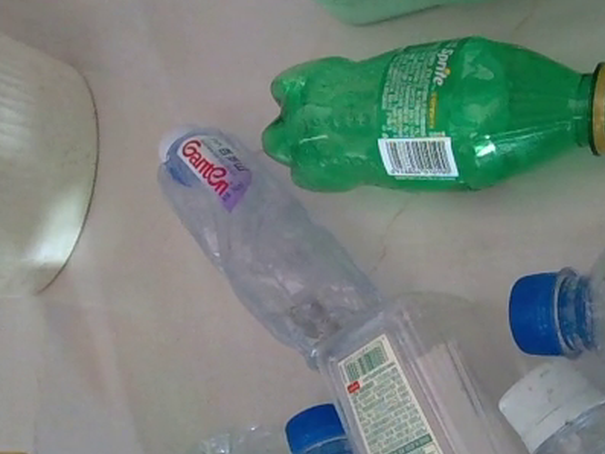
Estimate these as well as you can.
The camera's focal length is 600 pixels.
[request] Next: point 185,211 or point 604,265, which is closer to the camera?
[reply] Point 604,265 is in front.
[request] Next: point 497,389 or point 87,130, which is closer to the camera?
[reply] Point 497,389 is in front.
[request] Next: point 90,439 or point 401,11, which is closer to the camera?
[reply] Point 401,11 is in front.
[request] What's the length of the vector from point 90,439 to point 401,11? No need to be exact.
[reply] Around 37 cm.
